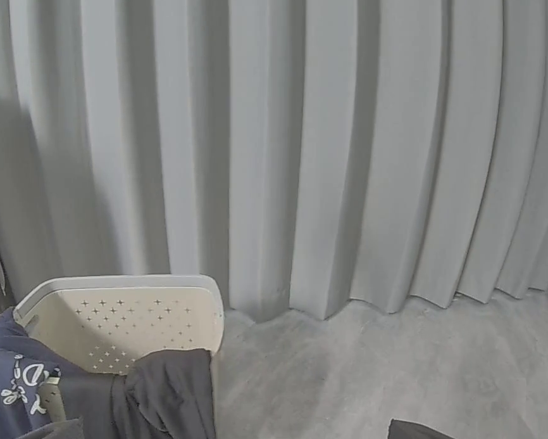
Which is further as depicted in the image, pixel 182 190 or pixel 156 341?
pixel 182 190

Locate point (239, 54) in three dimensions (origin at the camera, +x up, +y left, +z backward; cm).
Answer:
(43.4, 8.1, -82.8)

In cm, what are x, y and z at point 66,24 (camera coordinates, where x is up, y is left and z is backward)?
(54.3, 53.0, -71.6)

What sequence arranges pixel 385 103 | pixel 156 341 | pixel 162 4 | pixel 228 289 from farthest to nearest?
pixel 228 289 → pixel 385 103 → pixel 162 4 → pixel 156 341

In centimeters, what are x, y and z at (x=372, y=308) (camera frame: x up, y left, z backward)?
(-31.7, -36.3, -116.3)

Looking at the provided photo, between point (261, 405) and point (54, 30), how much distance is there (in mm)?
1104

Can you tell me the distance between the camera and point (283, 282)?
3.439 ft

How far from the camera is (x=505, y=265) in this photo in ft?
3.930

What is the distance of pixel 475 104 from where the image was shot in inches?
36.40

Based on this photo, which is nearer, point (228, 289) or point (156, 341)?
point (156, 341)

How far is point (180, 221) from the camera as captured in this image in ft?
3.013

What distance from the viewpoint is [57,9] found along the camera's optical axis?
685mm

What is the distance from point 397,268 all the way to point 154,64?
0.944 m

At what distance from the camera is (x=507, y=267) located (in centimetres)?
119.7

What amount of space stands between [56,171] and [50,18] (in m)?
0.417

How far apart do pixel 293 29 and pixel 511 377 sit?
1.156m

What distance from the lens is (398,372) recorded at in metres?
0.858

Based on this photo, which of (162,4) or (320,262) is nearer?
(162,4)

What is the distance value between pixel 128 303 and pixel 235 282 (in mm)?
464

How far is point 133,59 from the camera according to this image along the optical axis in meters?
0.751

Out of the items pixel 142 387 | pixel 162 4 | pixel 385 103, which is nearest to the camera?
pixel 142 387

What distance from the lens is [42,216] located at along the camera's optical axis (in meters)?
0.893

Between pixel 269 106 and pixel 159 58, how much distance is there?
0.317 meters
